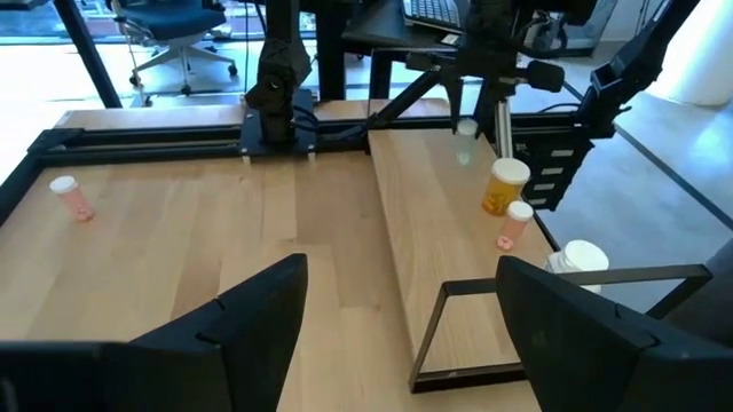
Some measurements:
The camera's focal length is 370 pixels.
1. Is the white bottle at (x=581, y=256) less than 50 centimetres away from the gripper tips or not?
yes
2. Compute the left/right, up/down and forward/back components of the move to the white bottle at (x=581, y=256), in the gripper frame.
18.3 centimetres to the right; 10.0 centimetres down; 20.7 centimetres forward
